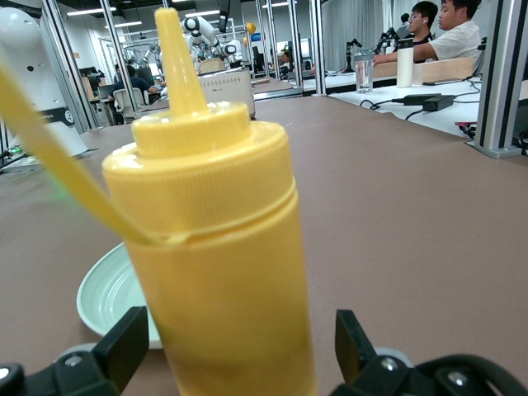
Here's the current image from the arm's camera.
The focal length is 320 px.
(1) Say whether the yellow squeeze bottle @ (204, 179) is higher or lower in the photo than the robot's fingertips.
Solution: higher
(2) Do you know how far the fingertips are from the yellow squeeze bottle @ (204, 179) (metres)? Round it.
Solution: 0.11 metres
